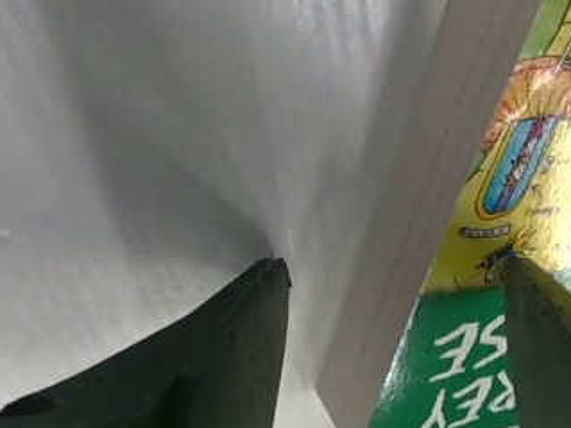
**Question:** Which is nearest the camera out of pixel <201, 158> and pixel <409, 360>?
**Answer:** pixel <201, 158>

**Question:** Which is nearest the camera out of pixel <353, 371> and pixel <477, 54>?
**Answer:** pixel <477, 54>

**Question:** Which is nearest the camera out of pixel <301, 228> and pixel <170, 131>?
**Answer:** pixel <170, 131>

